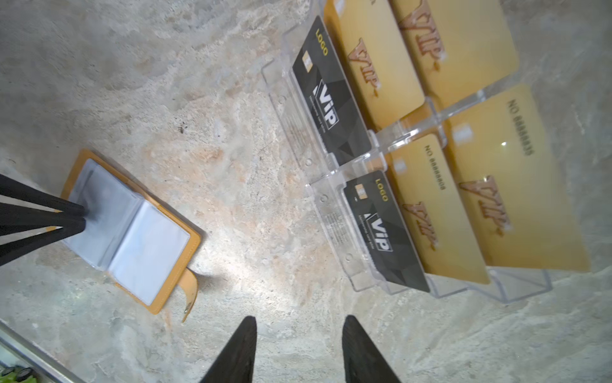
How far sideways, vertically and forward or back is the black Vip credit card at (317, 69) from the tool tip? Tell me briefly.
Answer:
About 14mm to the right, 99mm up and 125mm forward.
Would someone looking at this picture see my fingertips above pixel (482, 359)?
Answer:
Yes.
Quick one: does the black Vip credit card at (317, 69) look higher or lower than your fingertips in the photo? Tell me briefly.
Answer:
The black Vip credit card at (317, 69) is higher in the photo.
